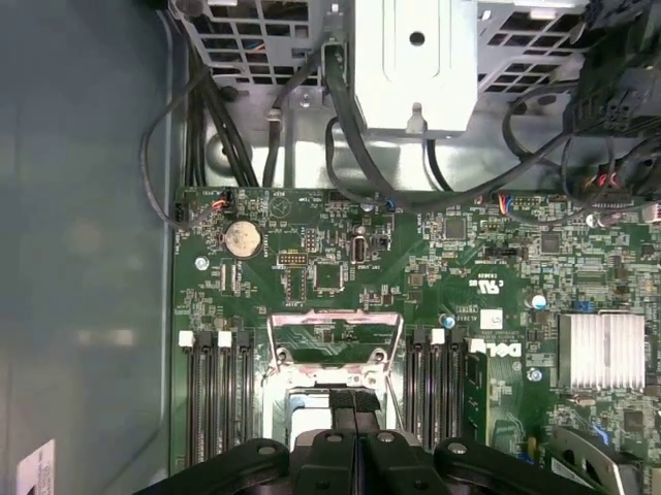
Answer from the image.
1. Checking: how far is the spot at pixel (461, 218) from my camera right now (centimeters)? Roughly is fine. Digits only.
24
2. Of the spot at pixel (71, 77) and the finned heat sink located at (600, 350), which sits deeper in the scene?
finned heat sink located at (600, 350)
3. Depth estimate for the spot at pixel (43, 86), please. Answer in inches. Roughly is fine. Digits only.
5
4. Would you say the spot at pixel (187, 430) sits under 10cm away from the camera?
no
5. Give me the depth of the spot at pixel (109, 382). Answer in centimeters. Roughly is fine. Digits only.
17
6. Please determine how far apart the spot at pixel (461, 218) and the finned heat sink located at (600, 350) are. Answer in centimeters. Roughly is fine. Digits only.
11
